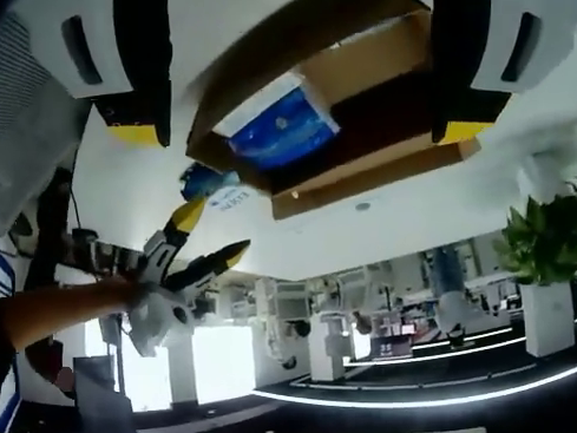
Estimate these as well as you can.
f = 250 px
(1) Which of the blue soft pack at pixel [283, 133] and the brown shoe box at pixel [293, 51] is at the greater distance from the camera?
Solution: The more distant is the blue soft pack.
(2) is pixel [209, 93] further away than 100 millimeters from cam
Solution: Yep
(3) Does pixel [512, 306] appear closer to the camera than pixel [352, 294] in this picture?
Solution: Nope
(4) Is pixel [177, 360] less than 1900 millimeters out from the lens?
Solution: Nope
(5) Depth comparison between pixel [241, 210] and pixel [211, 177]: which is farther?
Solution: Pixel [241, 210], it's more distant.
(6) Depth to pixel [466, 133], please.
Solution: About 80 millimeters.
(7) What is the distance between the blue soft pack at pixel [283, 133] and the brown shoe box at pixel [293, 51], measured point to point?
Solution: They're about 115 millimeters apart.
